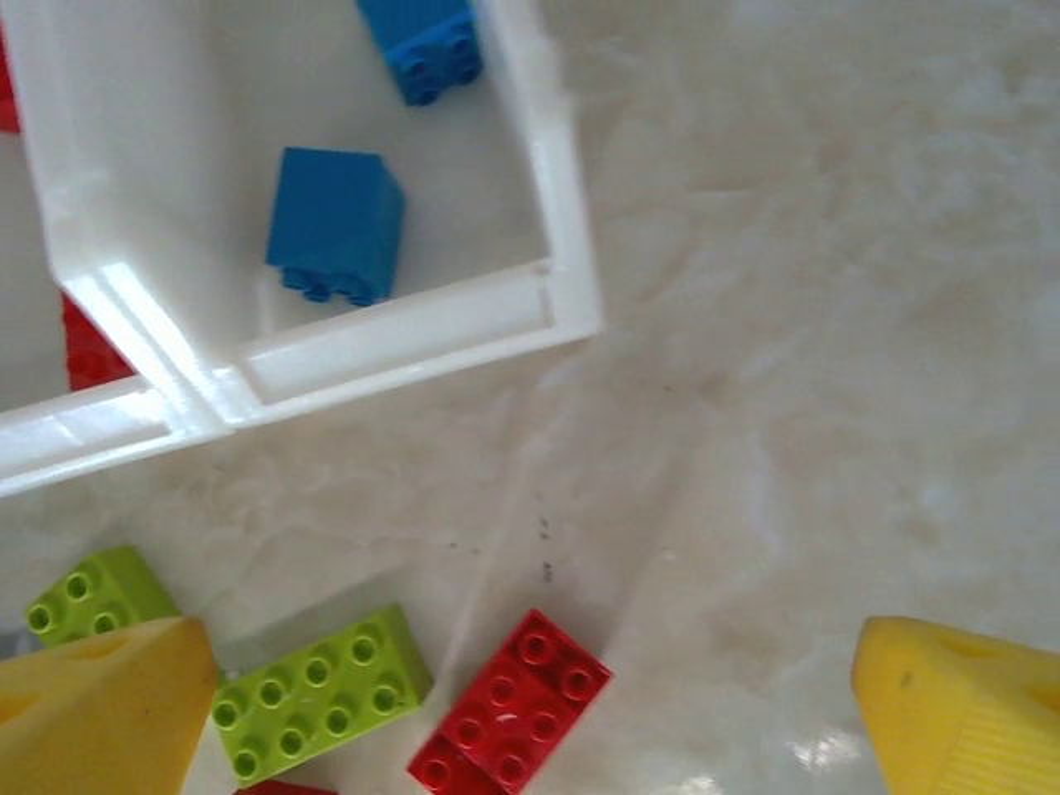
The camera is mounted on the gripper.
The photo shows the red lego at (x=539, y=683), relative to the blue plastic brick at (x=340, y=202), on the right.
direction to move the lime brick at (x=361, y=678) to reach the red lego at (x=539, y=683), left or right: right
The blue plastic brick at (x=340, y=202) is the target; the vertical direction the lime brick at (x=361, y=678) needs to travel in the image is up.
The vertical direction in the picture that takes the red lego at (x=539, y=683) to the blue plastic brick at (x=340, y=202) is up.
